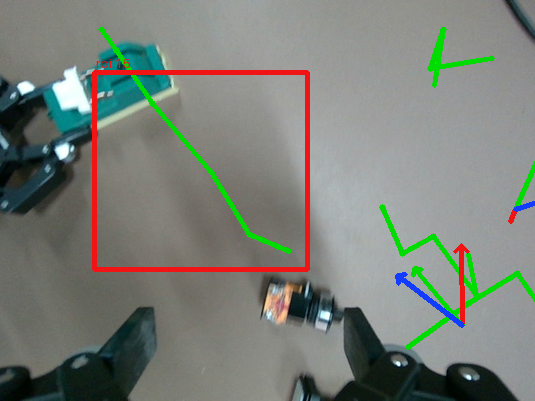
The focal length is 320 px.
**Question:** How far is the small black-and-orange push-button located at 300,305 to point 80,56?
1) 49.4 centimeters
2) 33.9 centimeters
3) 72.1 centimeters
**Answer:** 2

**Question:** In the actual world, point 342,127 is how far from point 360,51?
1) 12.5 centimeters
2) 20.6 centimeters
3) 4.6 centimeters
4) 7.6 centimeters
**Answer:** 4

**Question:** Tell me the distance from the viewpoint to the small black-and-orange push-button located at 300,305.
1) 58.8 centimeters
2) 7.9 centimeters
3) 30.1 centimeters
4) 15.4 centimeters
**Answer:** 3

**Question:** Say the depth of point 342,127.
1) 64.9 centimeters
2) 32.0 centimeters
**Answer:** 2

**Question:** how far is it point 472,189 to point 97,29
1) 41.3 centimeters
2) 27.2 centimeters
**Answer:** 1

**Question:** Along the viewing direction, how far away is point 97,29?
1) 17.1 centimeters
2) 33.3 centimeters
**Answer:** 2

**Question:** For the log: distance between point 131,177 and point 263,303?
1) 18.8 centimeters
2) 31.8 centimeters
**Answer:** 1

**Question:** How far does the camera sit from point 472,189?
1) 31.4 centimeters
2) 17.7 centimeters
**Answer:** 1

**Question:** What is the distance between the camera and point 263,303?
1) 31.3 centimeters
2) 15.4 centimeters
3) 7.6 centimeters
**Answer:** 1

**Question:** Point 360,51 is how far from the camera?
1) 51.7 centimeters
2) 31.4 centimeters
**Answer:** 2

